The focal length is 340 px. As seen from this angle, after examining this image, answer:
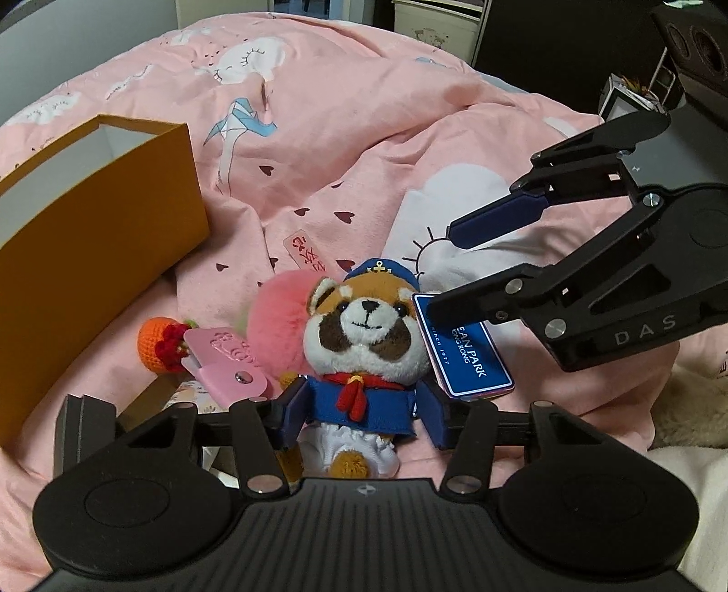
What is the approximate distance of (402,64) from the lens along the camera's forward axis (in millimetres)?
291

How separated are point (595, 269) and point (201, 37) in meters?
1.107

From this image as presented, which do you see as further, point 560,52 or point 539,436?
point 560,52

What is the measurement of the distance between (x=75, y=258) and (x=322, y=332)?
19.0 cm

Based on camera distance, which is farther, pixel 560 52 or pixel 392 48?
pixel 560 52

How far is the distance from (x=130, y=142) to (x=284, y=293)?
10.44 inches

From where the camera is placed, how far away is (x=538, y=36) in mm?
1186

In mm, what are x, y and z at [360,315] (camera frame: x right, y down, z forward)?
(-1, 7, 143)

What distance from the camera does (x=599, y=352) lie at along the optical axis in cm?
8.2

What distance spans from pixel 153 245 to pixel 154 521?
0.252 m

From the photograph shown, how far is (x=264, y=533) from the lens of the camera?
4.5 cm

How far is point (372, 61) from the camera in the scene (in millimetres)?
300

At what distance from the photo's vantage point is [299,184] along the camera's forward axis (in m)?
0.298

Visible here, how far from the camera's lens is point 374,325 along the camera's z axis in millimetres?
139

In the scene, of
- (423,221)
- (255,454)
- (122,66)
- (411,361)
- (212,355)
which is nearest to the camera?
(255,454)

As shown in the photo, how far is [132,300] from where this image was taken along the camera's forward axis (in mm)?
235

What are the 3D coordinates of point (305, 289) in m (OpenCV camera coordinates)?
(-0.031, -0.005, 0.181)

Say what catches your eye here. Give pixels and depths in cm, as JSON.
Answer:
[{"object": "orange crocheted fruit", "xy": [151, 345], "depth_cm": 18.6}, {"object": "red panda plush", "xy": [364, 338], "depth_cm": 13.6}, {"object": "pink fluffy ball", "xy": [278, 314], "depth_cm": 17.8}, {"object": "pink snap pouch", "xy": [227, 364], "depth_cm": 16.9}, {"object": "blue Ocean Park tag", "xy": [469, 355], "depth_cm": 13.5}]
